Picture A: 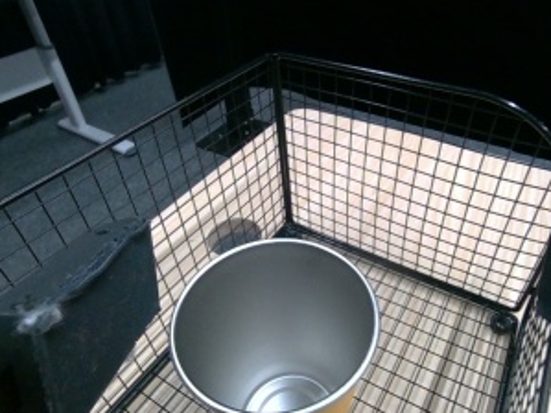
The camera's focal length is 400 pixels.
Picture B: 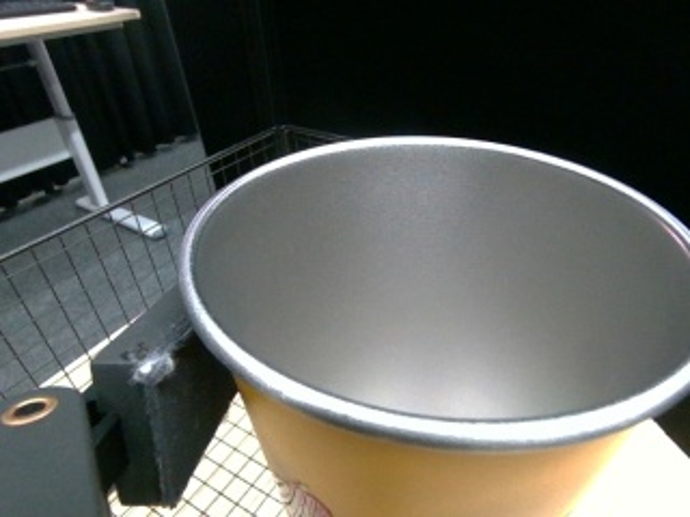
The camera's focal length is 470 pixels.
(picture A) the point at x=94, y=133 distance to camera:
187 cm
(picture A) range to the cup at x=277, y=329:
24 cm
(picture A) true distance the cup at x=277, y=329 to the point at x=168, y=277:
14 cm
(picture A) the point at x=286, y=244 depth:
20 cm
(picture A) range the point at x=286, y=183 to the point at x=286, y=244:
15 cm
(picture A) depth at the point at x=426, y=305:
30 cm
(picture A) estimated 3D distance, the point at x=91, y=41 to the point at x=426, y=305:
237 cm
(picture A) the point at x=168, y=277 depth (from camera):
34 cm
